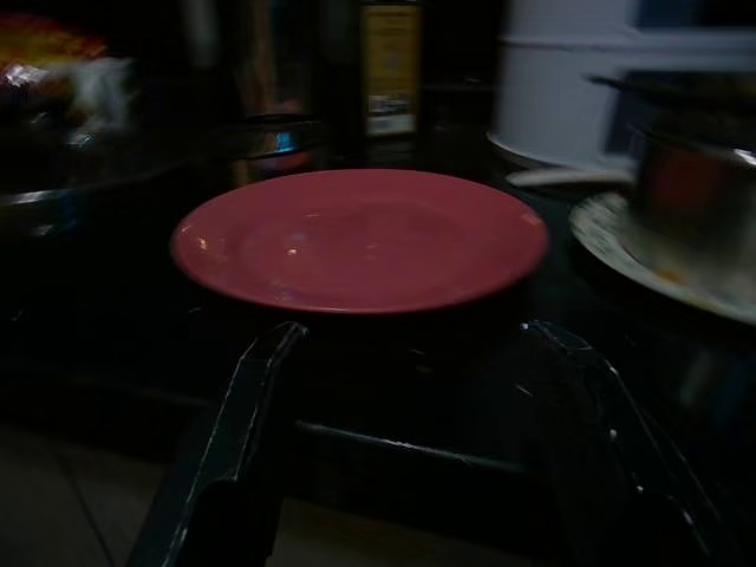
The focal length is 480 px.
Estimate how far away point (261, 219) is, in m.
0.32
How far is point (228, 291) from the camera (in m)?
0.21
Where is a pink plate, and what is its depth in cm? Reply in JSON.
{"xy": [347, 241], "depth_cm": 29.4}
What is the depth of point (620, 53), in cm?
37.7
